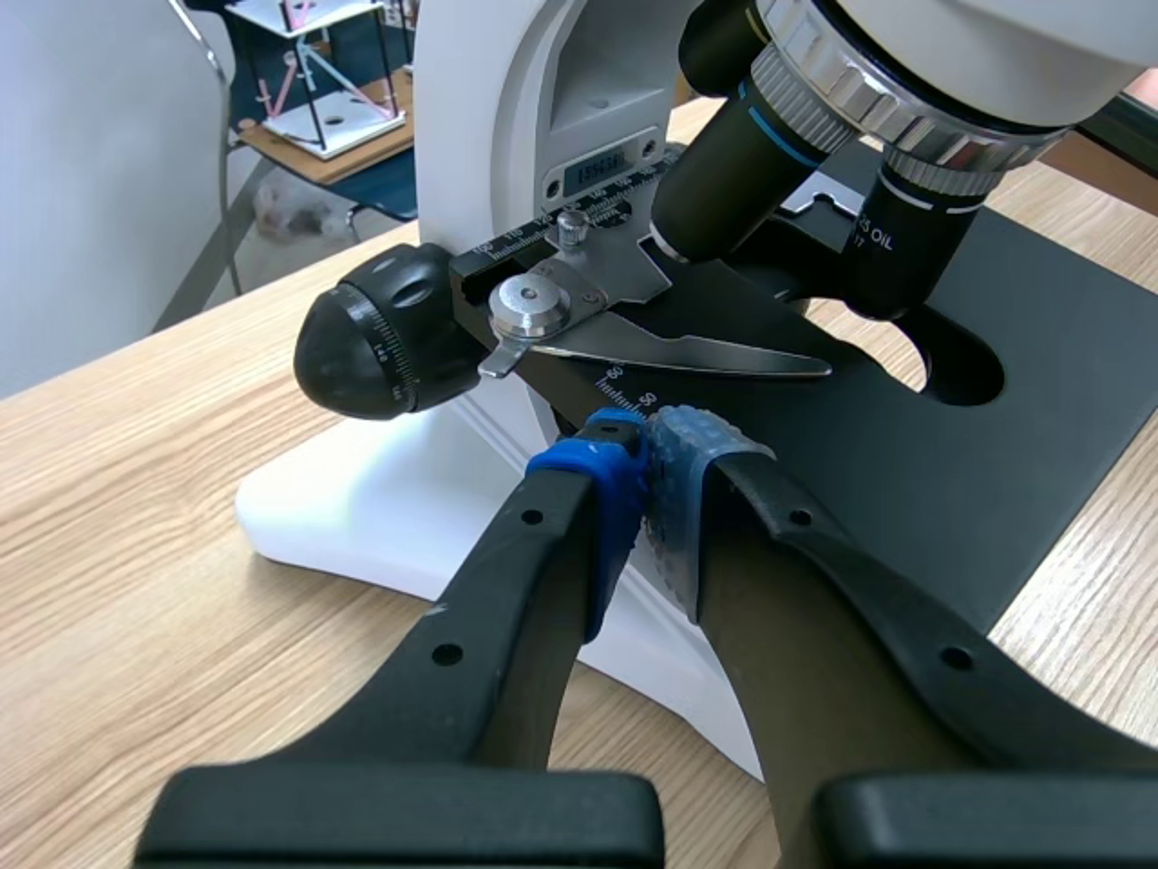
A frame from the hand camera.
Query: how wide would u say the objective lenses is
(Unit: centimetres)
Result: 2.0 centimeters
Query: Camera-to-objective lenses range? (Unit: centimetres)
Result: 13.1 centimeters
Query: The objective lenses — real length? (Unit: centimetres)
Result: 4.3 centimeters
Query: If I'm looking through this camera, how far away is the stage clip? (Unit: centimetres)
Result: 15.8 centimeters
